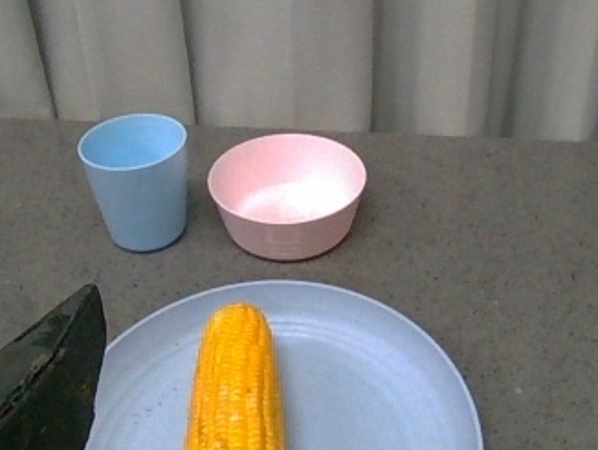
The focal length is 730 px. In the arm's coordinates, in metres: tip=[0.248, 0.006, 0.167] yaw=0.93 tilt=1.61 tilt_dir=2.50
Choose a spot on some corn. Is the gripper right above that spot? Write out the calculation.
Corn: at (233, 434)
Going straight down, the gripper lands: below the image
Error right in the image ≈ -0.061 m
Error up in the image ≈ 0.165 m
Image right, in the arm's axes = (cos(yaw), sin(yaw)) = (cos(0.93), sin(0.93)) = (0.598, 0.802)
Image up, in the arm's axes = (-sin(yaw), cos(yaw)) = (-0.802, 0.598)
Move = error right * image right + error up * image up = -0.061 * (0.598, 0.802) + 0.165 * (-0.802, 0.598) = (-0.169, 0.050) m
New position = tip + move = (0.248, 0.006) + (-0.169, 0.050) = (0.079, 0.056) m
Distance to move = sqrt((-0.169)^2 + 0.050^2) = 0.176 m
Lined up (within 0.02 m)? 0.176 >= 0.02, so no
